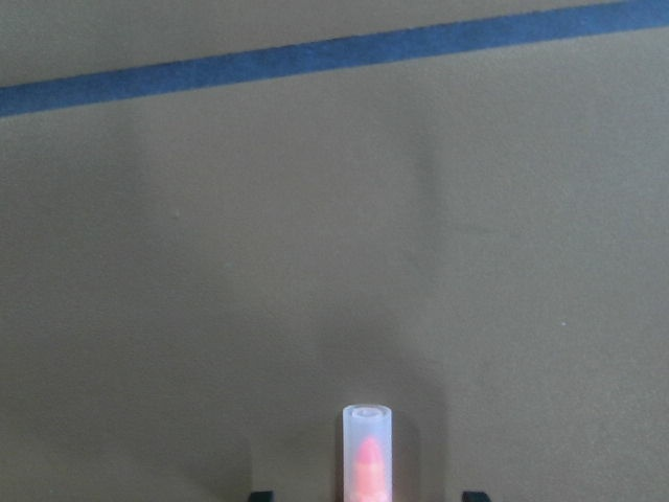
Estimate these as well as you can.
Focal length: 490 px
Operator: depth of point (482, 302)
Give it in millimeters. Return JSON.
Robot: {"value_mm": 161}
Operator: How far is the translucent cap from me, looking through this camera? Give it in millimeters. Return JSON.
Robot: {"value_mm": 154}
